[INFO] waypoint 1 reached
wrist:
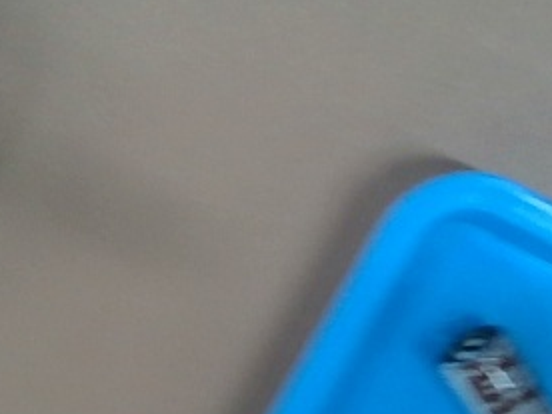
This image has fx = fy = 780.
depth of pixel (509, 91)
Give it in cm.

Roughly 32.4 cm.

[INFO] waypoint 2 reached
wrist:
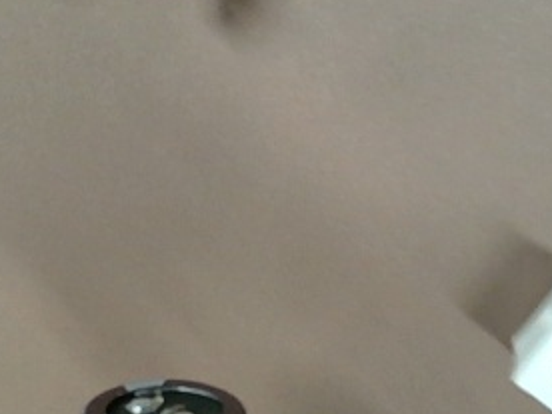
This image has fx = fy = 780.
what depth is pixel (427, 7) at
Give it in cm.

Roughly 20.0 cm.

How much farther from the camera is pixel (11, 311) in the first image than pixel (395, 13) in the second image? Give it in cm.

15.0 cm.

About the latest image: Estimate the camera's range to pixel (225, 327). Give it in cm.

Roughly 22.8 cm.

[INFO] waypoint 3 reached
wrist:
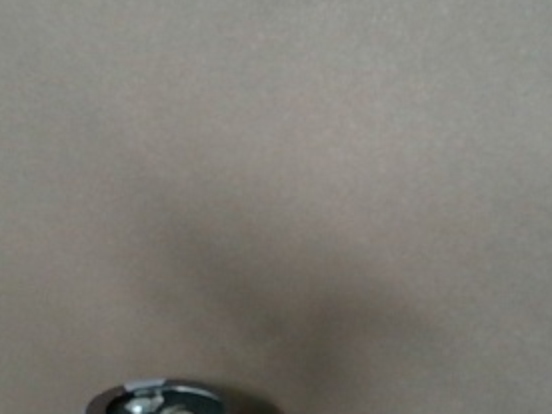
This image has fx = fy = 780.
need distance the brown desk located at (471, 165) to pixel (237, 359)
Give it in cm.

Roughly 5.9 cm.

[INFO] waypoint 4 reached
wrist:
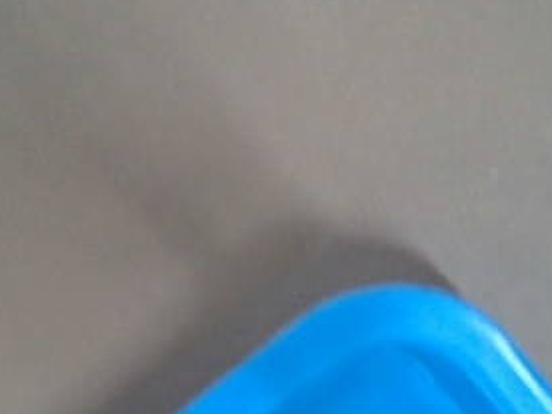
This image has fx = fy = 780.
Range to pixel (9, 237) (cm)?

Roughly 23.2 cm.

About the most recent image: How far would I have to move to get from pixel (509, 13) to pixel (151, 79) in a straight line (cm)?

Roughly 9.9 cm.

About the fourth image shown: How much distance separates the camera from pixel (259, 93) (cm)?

Roughly 22.2 cm.

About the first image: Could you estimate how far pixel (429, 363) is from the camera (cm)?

Roughly 34.3 cm.

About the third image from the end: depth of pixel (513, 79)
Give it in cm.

Roughly 19.7 cm.

